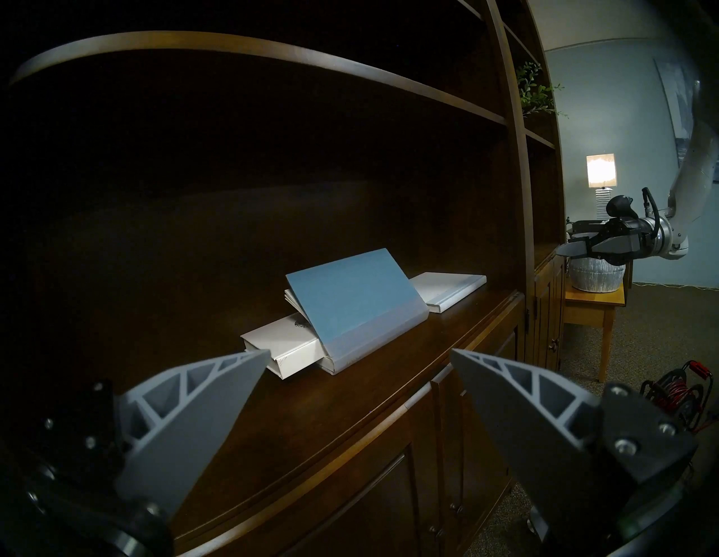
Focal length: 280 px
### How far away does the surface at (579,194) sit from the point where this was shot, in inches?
86.1 inches

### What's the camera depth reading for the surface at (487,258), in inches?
27.5 inches

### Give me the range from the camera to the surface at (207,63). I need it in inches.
7.9 inches

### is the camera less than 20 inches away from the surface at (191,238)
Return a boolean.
true

